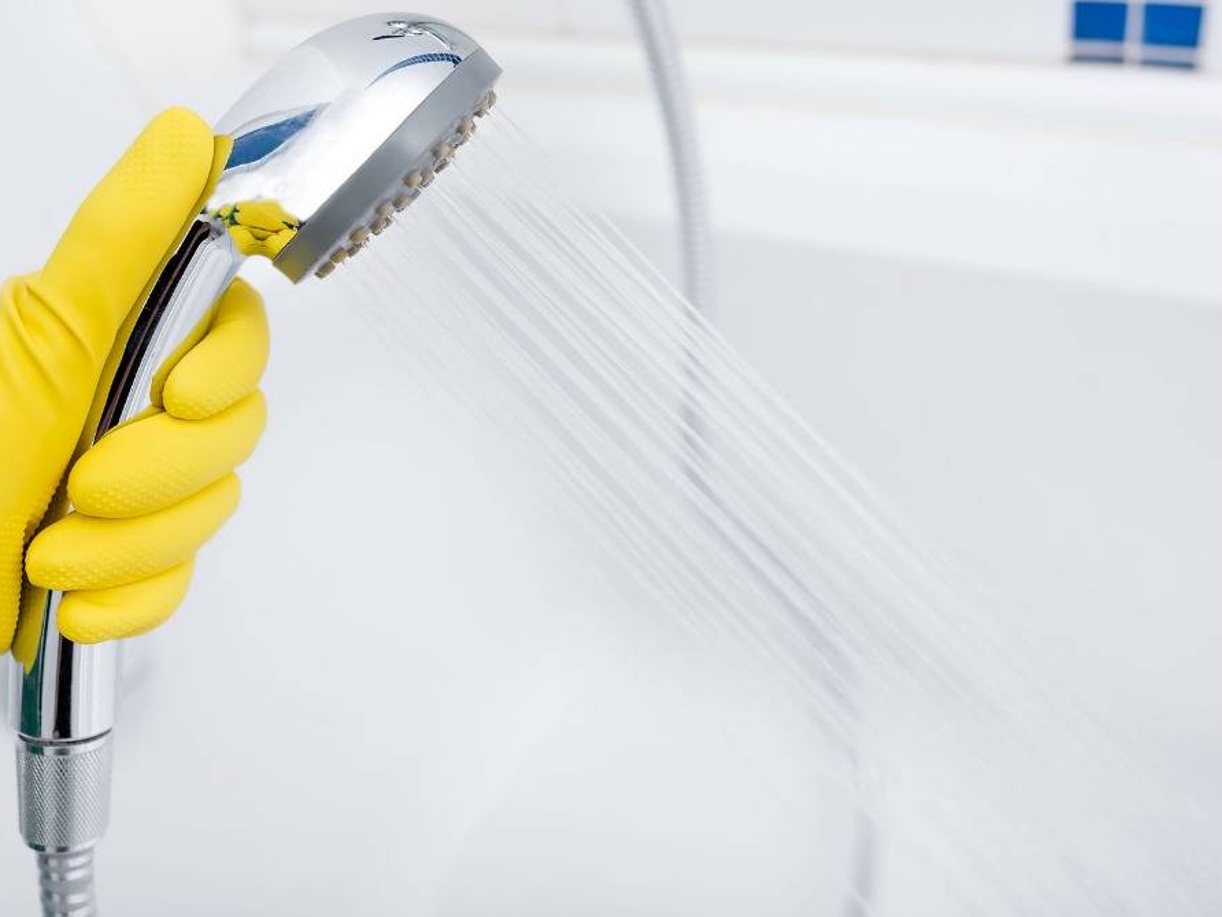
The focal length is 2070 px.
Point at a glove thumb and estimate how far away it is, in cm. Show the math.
Pixel: (128, 228)
Edges: (65, 332), (199, 119)
Apparent size = √((199 - 65)² + (332 - 119)²) = 252 px
Real size ≈ 6.5 cm
Distance = focal length × real size / apparent size = 2070 × 6.5 / 252 = 53.4 cm
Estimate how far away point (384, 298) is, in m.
0.588
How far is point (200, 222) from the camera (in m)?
0.526
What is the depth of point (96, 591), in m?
0.556
